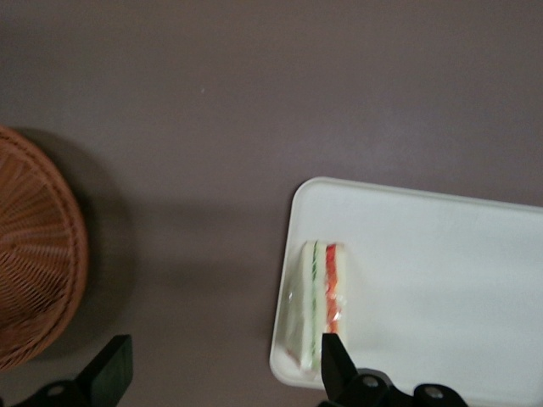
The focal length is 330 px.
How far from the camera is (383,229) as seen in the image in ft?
1.339

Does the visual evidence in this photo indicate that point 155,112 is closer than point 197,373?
Yes

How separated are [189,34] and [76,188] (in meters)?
0.233

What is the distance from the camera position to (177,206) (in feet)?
1.335

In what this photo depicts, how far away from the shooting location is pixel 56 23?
0.389 meters

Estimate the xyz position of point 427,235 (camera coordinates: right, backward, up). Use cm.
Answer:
(19.1, -40.9, -3.4)

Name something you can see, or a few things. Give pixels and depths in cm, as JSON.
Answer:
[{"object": "cream tray", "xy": [442, 281], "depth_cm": 41.4}, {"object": "round wicker basket", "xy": [33, 255], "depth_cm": 39.9}, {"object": "sandwich", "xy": [316, 302], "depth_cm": 35.4}]

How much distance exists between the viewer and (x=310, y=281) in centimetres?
37.3

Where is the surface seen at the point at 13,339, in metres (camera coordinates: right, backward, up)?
(-0.304, -0.383, -0.154)

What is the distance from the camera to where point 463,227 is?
409 mm

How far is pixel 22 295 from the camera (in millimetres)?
400

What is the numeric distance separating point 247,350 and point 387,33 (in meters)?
0.429

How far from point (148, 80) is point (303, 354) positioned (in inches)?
13.94

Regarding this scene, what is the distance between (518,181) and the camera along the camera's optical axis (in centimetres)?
40.5

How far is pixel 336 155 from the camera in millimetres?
402

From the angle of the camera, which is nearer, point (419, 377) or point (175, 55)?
point (175, 55)

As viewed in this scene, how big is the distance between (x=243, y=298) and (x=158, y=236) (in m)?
0.131
